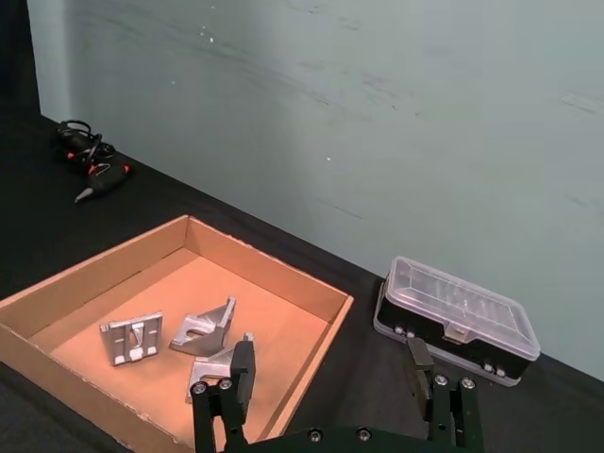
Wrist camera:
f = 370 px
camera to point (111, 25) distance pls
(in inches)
33.5 in
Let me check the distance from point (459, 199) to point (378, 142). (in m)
0.178 m
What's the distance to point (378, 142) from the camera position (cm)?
69.5 cm
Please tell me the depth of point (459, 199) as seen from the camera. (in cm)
67.0 cm
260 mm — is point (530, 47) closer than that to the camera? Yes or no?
No
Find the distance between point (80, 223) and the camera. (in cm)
40.3 cm
